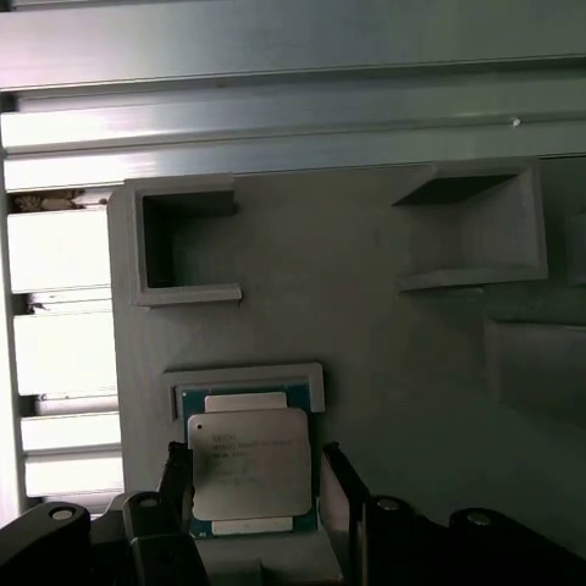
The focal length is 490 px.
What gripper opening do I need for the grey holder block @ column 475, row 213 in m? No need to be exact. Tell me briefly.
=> Something like 0.05 m.
